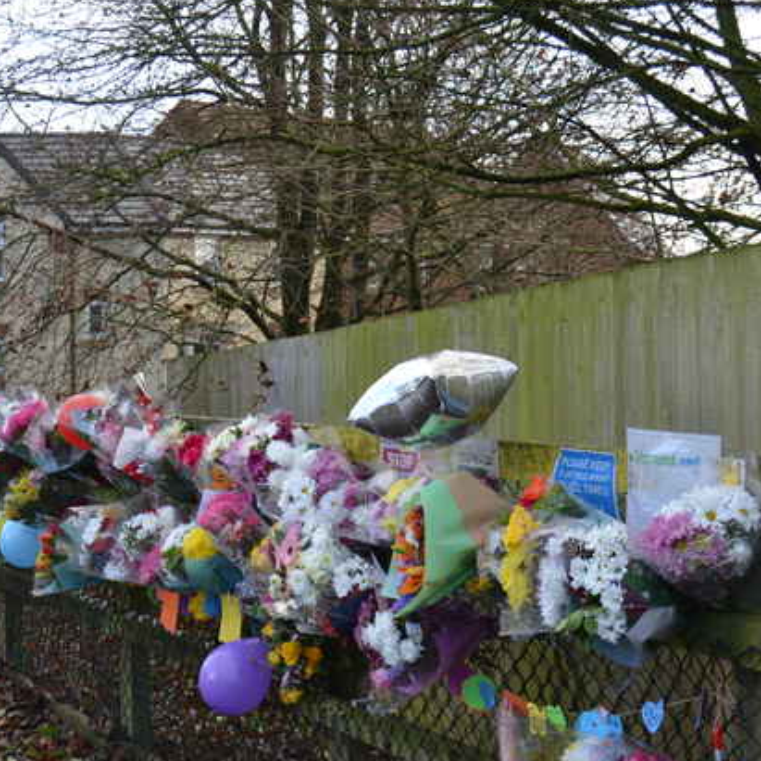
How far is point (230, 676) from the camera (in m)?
4.477
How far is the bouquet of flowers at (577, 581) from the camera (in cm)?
308.4
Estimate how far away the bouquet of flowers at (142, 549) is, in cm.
532.0
